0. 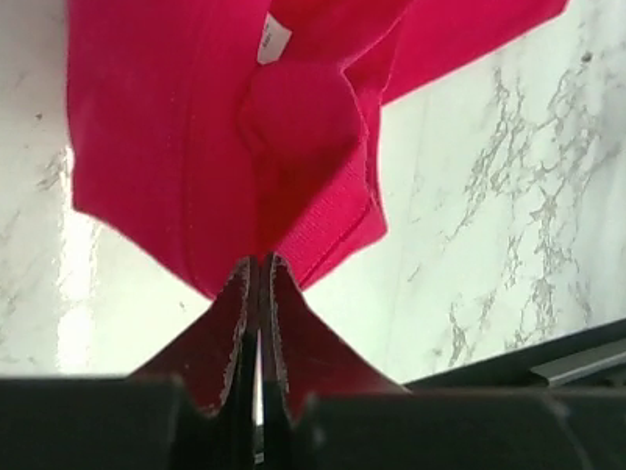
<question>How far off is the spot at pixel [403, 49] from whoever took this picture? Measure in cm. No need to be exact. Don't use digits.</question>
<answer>thirty-two centimetres</answer>
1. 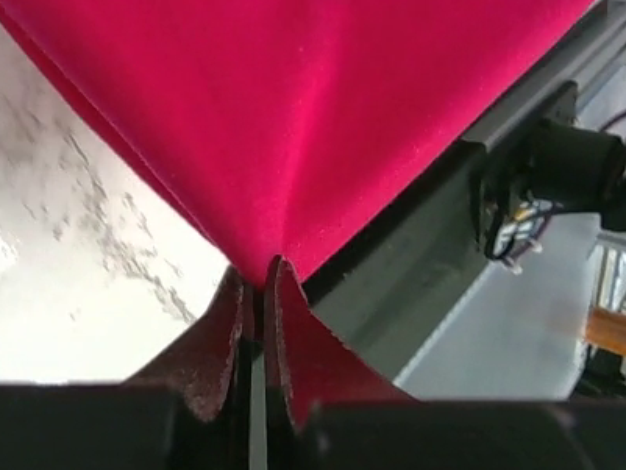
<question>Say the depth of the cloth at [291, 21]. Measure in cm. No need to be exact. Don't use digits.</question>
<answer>fifteen centimetres</answer>
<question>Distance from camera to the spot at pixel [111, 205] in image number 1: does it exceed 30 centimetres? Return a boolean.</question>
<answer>false</answer>
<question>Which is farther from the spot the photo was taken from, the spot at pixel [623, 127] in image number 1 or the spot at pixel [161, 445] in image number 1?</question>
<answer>the spot at pixel [623, 127] in image number 1</answer>
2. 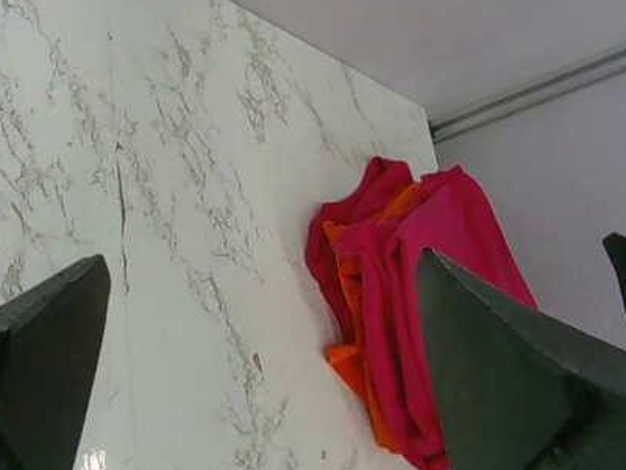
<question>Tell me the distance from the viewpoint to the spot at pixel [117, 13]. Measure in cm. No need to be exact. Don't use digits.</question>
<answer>forty-two centimetres</answer>
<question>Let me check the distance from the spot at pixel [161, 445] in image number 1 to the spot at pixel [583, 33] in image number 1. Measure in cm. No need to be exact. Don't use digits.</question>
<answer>sixty-seven centimetres</answer>
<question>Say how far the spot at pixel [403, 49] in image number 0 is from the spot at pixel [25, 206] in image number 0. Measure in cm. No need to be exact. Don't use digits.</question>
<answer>twenty centimetres</answer>
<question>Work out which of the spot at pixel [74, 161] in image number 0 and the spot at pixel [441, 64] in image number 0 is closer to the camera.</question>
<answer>the spot at pixel [74, 161] in image number 0</answer>
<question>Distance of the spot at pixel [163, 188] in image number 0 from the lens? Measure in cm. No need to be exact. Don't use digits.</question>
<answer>twenty-two centimetres</answer>
